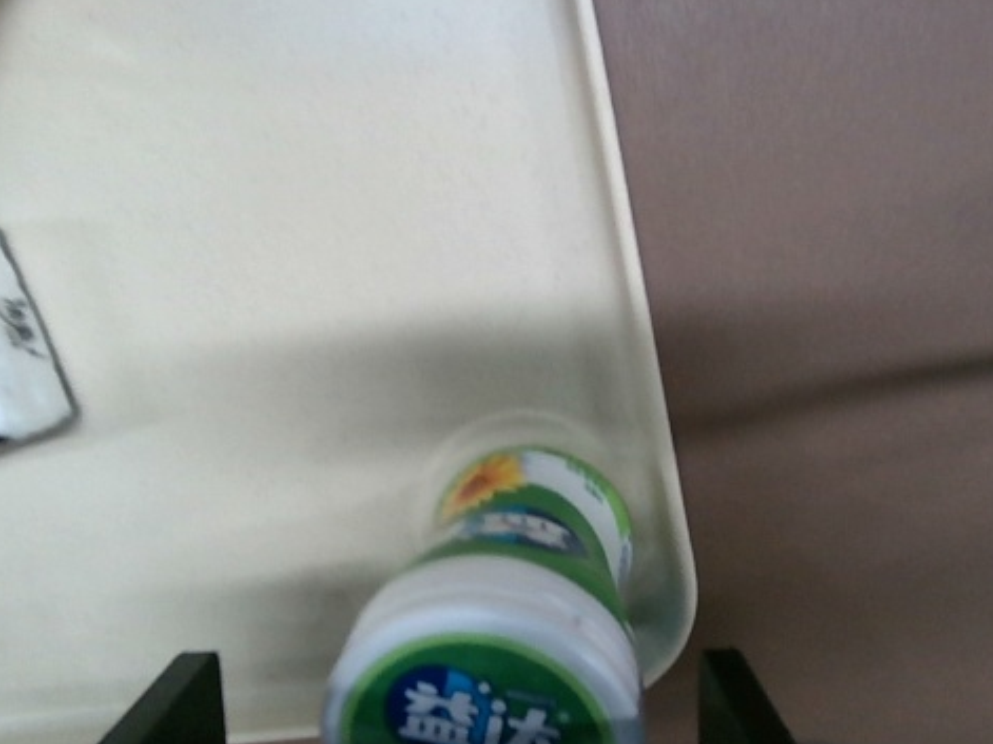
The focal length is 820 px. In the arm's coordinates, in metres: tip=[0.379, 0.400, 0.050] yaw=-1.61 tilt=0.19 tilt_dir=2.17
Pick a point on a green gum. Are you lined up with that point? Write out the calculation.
Green gum: pixel (507, 683)
Where the gripper would land: (468, 659)
Gap right in the picture ≈ 0.012 m
Gap up in the picture ≈ 0.014 m (measured parallel to the ground, though from here the point appears below the landing spot)
Picture right, in the arm's axes = (cos(yaw), sin(yaw)) = (cos(-1.61), sin(-1.61)) = (-0.039, -0.999)
Picture up, in the arm's axes = (-sin(yaw), cos(yaw)) = (0.999, -0.039)
Move = gap right × picture right + gap up × picture up = 0.012 × (-0.039, -0.999) + 0.014 × (0.999, -0.039) = (0.014, -0.013) m
Target = tip + move = (0.379, 0.400) + (0.014, -0.013) = (0.393, 0.387) m
Length of the move = √(0.014² + (-0.013)²) = 0.019 m
Lined up (within 0.02 m)? 0.019 < 0.02, so yes
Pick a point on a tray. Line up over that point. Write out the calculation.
Tray: pixel (260, 403)
Where the gripper would land: (468, 659)
Gap right in the picture ≈ -0.067 m
Gap up in the picture ≈ 0.033 m
Picture right, in the arm's axes = (cos(yaw), sin(yaw)) = (cos(-1.61), sin(-1.61)) = (-0.039, -0.999)
Picture up, in the arm's axes = (-sin(yaw), cos(yaw)) = (0.999, -0.039)
Move = gap right × picture right + gap up × picture up = -0.067 × (-0.039, -0.999) + 0.033 × (0.999, -0.039) = (0.036, 0.066) m
Target = tip + move = (0.379, 0.400) + (0.036, 0.066) = (0.415, 0.466) m
Length of the move = √(0.036² + 0.066²) = 0.075 m
Lined up already (within 0.02 m)? 0.075 ≥ 0.02, so no
